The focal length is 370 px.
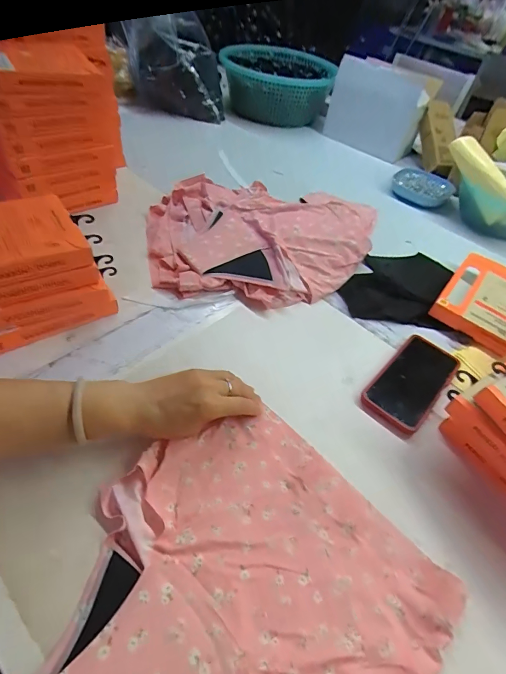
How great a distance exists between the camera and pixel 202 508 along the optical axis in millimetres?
373

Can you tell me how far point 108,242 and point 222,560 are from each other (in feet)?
1.663

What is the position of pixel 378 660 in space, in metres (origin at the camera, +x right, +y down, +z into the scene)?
(0.105, 0.271, 0.310)

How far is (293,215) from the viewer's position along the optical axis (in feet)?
2.191

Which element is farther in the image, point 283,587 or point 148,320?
point 148,320

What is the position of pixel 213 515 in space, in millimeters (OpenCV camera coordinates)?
(-39, 179, 371)

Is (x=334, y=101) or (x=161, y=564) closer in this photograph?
(x=161, y=564)

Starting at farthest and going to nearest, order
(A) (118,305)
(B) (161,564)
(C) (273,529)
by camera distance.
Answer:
(A) (118,305) > (C) (273,529) > (B) (161,564)

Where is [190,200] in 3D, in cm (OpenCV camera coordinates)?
(-11.7, -25.7, 69.4)

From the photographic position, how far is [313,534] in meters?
0.372

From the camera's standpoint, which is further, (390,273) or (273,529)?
(390,273)

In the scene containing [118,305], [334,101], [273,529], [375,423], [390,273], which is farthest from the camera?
[334,101]

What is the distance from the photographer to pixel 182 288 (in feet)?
1.869

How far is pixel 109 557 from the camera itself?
13.34 inches

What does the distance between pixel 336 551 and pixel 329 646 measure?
2.91 inches

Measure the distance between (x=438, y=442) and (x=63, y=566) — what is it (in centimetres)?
42.6

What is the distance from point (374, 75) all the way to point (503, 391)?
3.684 ft

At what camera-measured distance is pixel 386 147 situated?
1.376 metres

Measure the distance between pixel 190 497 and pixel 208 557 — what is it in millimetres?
58

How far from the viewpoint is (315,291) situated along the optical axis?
24.09 inches

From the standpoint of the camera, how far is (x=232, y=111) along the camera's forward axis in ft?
3.831

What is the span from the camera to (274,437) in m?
0.434

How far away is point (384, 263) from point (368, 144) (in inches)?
34.16
